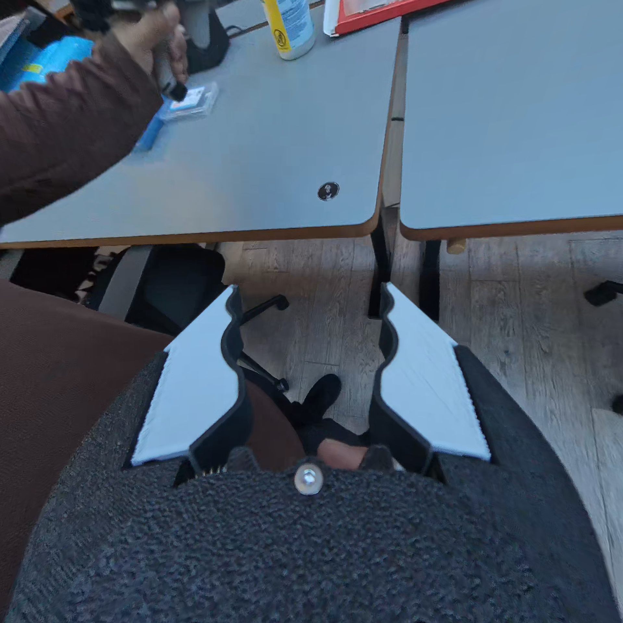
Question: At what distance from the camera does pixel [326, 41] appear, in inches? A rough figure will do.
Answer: Maybe 21 in.

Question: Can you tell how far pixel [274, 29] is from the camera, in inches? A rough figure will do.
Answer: Somewhere near 20 in.

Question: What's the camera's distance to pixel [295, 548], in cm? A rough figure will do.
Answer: I'd estimate 4 cm.

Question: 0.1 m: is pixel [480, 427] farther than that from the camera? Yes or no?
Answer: no

